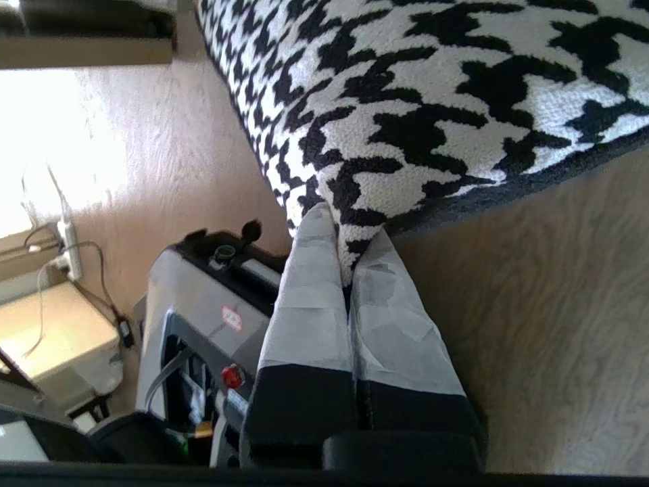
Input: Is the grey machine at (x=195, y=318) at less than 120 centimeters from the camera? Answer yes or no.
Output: Yes
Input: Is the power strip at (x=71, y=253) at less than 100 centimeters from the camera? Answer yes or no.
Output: No
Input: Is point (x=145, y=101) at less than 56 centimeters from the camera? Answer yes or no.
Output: No
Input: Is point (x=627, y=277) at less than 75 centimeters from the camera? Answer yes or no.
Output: Yes
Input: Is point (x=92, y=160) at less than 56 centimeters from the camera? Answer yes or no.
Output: No
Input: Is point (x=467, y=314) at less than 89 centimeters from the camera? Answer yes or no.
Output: Yes
